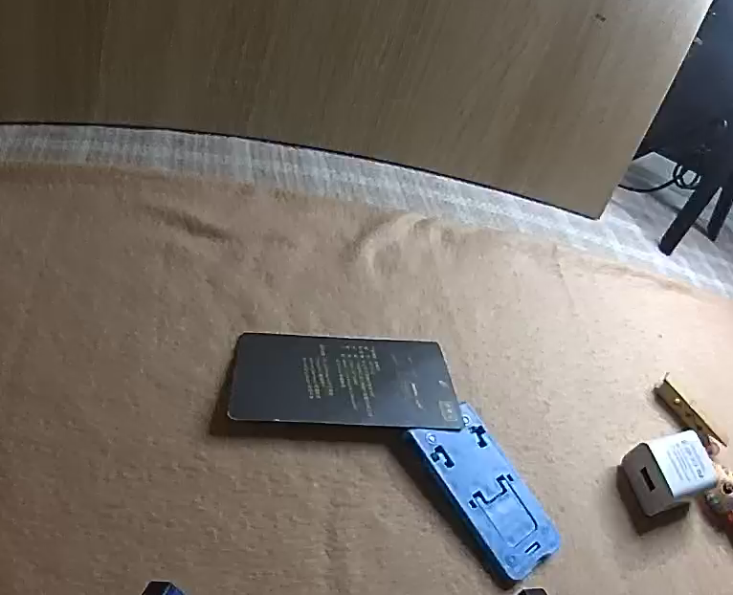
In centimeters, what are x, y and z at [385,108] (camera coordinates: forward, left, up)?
(37.2, -1.3, 12.5)

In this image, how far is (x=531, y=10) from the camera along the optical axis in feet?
1.133

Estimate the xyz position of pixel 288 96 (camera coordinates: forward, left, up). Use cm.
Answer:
(35.3, 4.7, 12.8)

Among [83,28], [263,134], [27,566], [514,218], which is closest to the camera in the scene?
[27,566]

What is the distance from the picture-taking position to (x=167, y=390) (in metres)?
0.218

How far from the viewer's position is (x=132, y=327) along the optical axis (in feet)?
0.763

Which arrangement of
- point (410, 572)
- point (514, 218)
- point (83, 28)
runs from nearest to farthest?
point (410, 572)
point (83, 28)
point (514, 218)

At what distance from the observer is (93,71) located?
309 mm

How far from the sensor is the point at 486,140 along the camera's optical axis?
400 mm

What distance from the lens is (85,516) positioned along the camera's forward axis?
172 millimetres

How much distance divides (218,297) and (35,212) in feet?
0.353

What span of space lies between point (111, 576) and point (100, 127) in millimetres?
272

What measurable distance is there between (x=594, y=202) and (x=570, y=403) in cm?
22.0

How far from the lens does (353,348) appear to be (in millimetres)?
260

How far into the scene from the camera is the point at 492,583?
0.675ft

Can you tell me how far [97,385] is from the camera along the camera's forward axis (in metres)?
0.208

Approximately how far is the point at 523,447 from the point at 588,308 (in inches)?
5.39

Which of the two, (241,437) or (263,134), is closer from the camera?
(241,437)

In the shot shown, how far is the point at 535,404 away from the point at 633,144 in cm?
25.8

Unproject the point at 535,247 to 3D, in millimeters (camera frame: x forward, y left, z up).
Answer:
(374, -109, 36)

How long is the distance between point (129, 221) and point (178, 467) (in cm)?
13.6

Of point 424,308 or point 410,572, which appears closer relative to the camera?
point 410,572

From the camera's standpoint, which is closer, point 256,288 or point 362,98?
point 256,288
